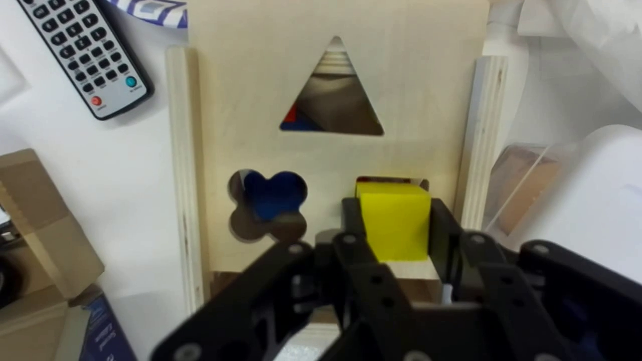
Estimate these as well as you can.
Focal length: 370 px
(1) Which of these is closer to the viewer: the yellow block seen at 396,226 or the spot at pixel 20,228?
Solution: The yellow block seen at 396,226 is closest.
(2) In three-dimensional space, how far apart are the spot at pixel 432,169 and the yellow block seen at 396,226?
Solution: Looks like 3.9 cm.
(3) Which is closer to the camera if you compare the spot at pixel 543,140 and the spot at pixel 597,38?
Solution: The spot at pixel 597,38 sits closer.
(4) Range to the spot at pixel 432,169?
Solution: Depth: 17.4 cm.
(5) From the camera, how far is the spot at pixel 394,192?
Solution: Roughly 15.4 cm from the viewpoint.
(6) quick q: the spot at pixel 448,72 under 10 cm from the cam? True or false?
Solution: False.
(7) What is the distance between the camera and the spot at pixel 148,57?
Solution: It's roughly 27.8 cm from the lens.
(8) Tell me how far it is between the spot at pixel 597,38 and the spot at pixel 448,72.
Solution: Best guess: 13.2 cm.
